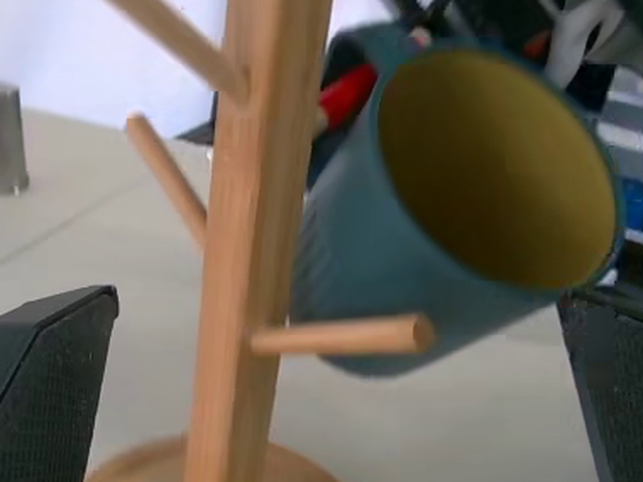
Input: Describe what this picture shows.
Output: A blue-green mug with a yellowish interior hangs on a wooden peg stand on a pale surface, with dark gripper fingers at both sides and blurry clutter behind.
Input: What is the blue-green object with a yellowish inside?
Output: A mug
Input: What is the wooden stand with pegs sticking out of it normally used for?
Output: It is used for hanging cups by their handles.
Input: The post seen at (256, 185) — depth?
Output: 18.9 centimeters
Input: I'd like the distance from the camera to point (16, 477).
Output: 6.5 centimeters
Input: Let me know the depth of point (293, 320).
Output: 24.0 centimeters
